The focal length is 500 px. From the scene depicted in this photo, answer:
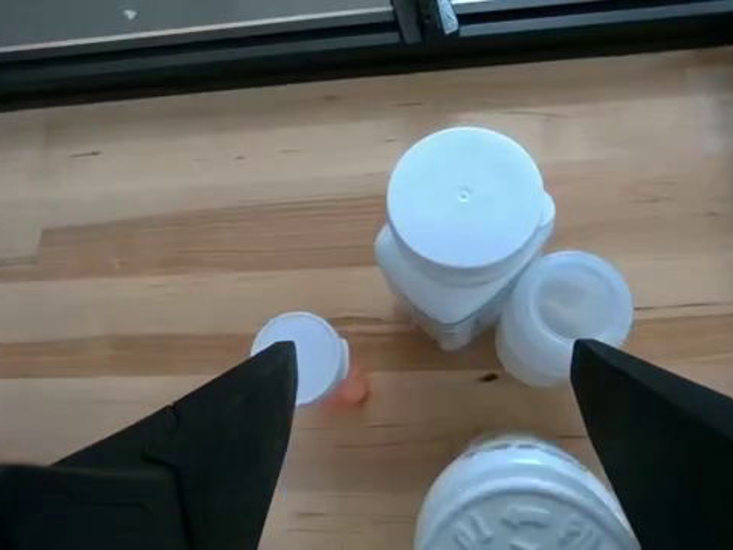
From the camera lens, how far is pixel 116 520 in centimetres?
5.0

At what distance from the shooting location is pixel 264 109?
9.60 inches

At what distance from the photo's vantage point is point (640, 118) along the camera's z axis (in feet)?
0.68

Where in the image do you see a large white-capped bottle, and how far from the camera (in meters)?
(464, 213), 0.120 meters

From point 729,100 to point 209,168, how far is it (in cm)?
23.4

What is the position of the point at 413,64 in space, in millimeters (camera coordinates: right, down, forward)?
(22, -98, 230)

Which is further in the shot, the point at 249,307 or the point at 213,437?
the point at 249,307

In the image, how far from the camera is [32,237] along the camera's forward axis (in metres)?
0.24

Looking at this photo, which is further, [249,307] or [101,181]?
[101,181]

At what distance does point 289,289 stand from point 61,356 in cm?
10.4

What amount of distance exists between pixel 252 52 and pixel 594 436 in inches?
8.49

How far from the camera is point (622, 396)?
84 millimetres

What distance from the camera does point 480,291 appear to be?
132 mm

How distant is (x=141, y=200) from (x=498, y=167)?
18.2 cm

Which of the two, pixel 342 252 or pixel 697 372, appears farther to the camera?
pixel 342 252

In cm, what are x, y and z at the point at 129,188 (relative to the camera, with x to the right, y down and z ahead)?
(-11.3, -4.1, 24.3)

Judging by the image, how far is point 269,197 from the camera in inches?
8.96

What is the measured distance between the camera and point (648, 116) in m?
0.21
